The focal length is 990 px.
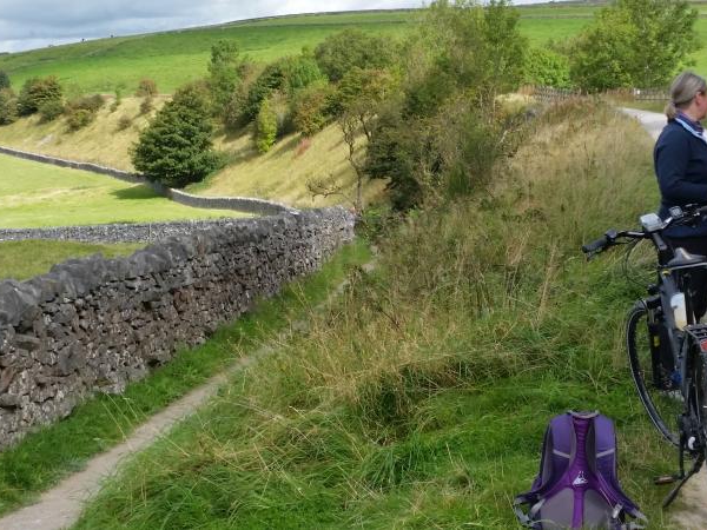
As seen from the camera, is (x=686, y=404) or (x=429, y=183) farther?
(x=429, y=183)

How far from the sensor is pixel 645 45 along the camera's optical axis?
6456 cm

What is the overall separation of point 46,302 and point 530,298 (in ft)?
15.6

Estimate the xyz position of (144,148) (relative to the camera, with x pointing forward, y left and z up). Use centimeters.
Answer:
(6829, 1430, 794)

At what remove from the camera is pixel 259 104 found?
75.7m

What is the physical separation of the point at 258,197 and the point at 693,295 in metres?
51.8

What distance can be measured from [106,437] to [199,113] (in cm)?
6274

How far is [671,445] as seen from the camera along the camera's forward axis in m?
5.67

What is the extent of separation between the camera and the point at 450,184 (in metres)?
15.1

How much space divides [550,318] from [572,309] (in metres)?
0.39

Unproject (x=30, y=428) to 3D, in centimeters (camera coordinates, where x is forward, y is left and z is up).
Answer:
(926, 299, -151)

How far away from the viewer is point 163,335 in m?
12.4

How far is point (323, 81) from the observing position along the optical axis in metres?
70.1

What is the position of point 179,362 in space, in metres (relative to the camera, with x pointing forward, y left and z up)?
(12.44, 2.17, -1.21)

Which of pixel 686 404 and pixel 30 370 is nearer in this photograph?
pixel 686 404

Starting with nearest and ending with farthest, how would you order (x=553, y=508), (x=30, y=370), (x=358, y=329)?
(x=553, y=508) < (x=358, y=329) < (x=30, y=370)

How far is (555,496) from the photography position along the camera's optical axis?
15.4 feet

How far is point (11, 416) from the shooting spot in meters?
8.99

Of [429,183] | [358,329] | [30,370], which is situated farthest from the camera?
[429,183]

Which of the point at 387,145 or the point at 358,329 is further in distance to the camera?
the point at 387,145

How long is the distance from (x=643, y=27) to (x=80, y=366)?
6228 cm

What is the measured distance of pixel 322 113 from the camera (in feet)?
208

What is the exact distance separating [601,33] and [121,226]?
1453 inches
